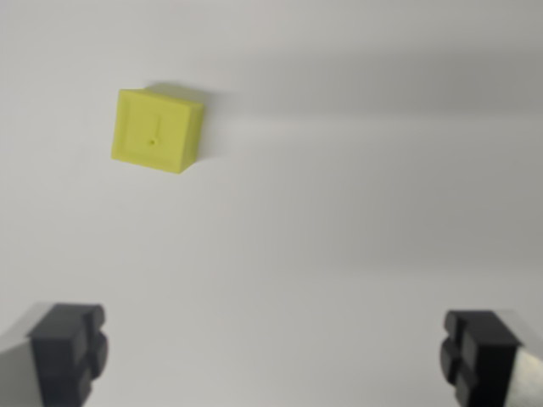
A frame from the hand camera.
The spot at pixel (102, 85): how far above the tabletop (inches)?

approximately 0.0 inches

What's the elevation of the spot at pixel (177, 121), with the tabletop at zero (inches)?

approximately 1.9 inches

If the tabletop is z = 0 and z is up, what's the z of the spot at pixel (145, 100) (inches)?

approximately 1.9 inches

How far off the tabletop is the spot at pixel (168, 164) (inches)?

approximately 2.0 inches

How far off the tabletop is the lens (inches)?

approximately 15.2 inches

